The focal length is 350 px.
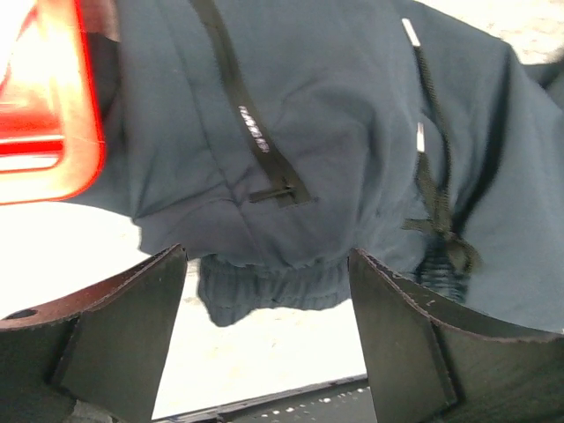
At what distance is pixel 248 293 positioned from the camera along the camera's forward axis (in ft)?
0.553

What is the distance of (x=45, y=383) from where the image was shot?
63 mm

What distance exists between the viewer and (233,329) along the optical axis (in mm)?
274

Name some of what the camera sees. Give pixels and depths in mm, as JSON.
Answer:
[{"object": "elastic waistband", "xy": [265, 295], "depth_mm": 173}]

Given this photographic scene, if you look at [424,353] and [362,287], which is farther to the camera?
[362,287]

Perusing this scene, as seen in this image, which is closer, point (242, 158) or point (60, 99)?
point (60, 99)

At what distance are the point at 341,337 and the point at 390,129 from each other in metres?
0.206

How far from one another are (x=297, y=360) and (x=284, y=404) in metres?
0.045

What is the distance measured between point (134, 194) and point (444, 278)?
239mm

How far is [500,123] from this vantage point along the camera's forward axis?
233 mm

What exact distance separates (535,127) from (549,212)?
57 mm

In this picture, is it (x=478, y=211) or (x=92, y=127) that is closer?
(x=92, y=127)

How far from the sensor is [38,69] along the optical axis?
18.5 cm

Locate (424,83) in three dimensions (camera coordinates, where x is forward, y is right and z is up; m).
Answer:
(0.241, 0.101, 0.092)

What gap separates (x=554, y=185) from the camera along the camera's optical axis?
0.742 ft

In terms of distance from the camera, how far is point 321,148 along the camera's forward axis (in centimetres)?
19.2

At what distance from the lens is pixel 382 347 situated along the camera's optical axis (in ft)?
0.332

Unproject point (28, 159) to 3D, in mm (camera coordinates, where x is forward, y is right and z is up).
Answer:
(176, -130, 28)
